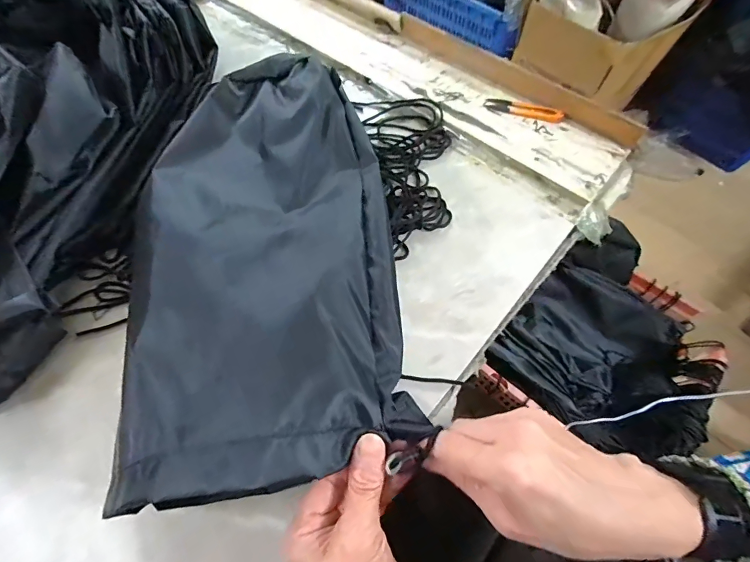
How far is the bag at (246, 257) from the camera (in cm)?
32.2
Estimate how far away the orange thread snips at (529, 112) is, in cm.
51.8
